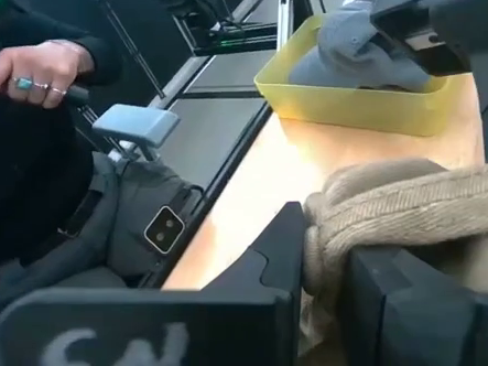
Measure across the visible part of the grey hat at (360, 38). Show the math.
Actual span ≈ 9.2 cm
Endpoints: (358, 87), (362, 0)
Apparent span = √((362 - 358)² + (87 - 0)²) = 87 px
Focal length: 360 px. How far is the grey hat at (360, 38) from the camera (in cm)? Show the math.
Depth = focal length · actual span / apparent span = 360 · 9.2 / 87 = 38.1 cm
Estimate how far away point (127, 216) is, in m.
0.82
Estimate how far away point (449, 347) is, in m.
0.04
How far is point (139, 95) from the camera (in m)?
2.57
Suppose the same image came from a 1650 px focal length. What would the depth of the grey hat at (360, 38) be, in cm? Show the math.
Depth = focal length · actual span / apparent span = 1650 · 9.2 / 87 = 174.5 cm
